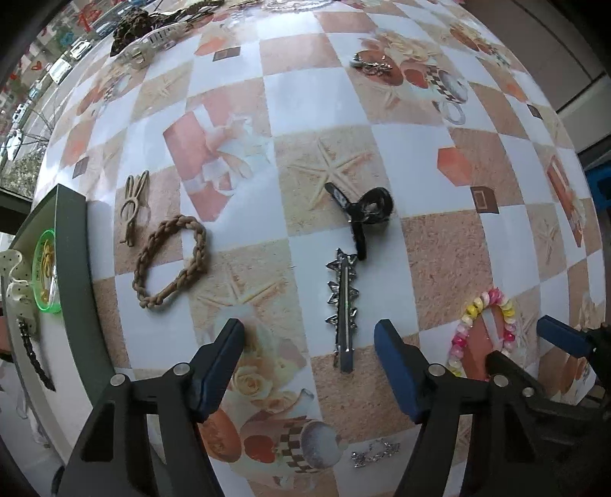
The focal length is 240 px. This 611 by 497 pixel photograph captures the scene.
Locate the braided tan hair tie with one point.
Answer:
[172, 264]

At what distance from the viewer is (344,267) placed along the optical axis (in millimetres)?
121

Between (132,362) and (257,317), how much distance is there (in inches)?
4.05

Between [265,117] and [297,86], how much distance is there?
37 millimetres

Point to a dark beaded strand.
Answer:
(33,357)

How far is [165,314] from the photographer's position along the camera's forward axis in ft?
0.40

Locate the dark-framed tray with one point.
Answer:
[80, 268]

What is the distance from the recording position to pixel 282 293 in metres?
0.12

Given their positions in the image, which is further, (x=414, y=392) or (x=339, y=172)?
(x=339, y=172)

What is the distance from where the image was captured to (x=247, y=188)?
0.426 ft

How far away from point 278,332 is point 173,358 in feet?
0.23

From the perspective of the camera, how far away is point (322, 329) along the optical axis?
0.401 ft

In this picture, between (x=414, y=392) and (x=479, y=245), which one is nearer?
(x=414, y=392)

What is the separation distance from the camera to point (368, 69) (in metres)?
0.14

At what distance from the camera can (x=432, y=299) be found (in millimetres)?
123

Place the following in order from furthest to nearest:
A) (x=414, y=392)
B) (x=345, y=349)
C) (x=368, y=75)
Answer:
(x=368, y=75) > (x=345, y=349) > (x=414, y=392)

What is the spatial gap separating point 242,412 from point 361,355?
0.260ft

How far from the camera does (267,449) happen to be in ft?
0.38

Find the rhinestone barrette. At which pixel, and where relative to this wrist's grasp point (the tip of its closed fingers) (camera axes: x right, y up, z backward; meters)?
(344,306), offset (0.019, 0.012, 0.012)

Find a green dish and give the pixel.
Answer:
(46, 275)

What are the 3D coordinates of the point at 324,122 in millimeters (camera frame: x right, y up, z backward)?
(10, 90, -134)

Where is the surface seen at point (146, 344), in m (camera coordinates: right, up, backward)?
(-0.106, -0.054, -0.121)

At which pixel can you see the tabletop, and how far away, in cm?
(321, 96), 13.6 cm
